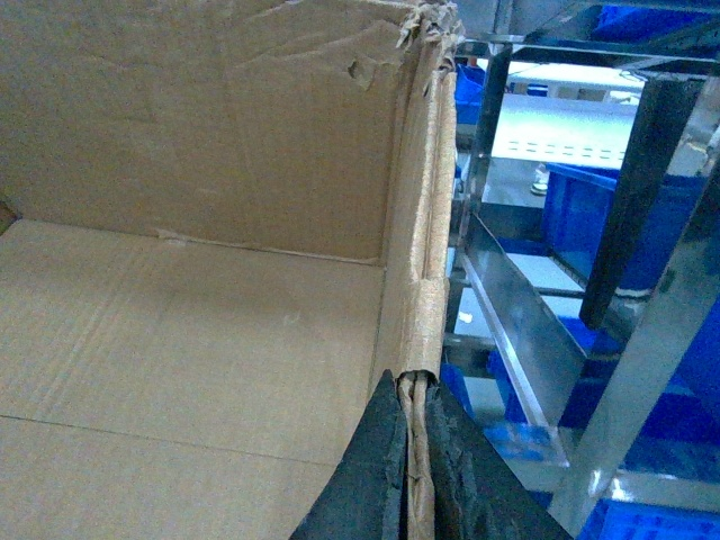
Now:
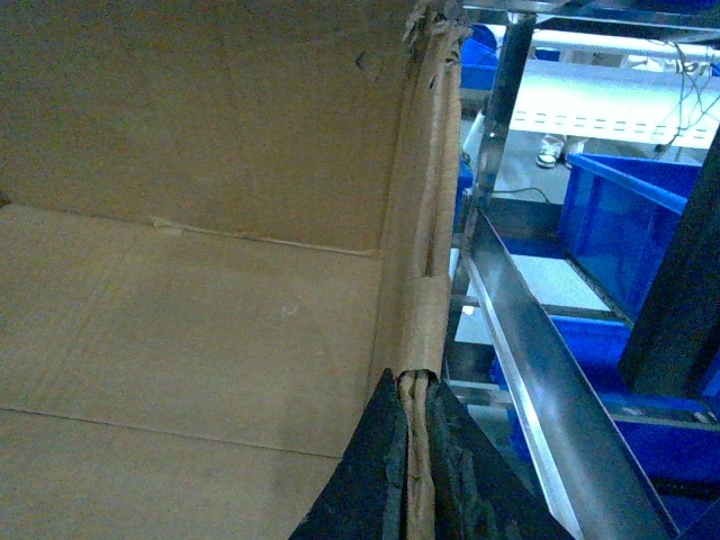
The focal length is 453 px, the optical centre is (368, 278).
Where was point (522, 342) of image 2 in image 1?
[504, 303]
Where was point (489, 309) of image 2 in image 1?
[479, 289]
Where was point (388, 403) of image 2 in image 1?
on the gripper
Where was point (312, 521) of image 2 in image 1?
on the gripper
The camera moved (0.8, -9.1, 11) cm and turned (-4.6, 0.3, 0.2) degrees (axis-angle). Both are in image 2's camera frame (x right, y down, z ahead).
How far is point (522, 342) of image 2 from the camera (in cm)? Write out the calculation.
Same point in image 1: (504, 303)
Lens distortion: small
With the camera's turn undone = (504, 303) rotated by (4.6, -0.3, -0.2) degrees = (501, 266)
Parallax in y = 266 - 342 = -76 px
Pixels from centre = 266 - 278 = -12 px
Depth = (focal length * move down - pixels from centre * move ahead) / parallax = (453 * (-9.1) - (-12) * 11) / (-76) = (-4122.3 - (-132)) / (-76) = -3990.3 / (-76) = 52.5 cm
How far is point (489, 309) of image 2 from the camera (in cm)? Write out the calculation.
Same point in image 1: (479, 289)
Lens distortion: small
With the camera's turn undone = (479, 289) rotated by (4.6, -0.3, -0.2) degrees = (477, 252)
Parallax in y = 252 - 309 = -57 px
Pixels from centre = 252 - 278 = -26 px
Depth = (focal length * move down - pixels from centre * move ahead) / parallax = (453 * (-9.1) - (-26) * 11) / (-57) = (-4122.3 - (-286)) / (-57) = -3836.3 / (-57) = 67.3 cm
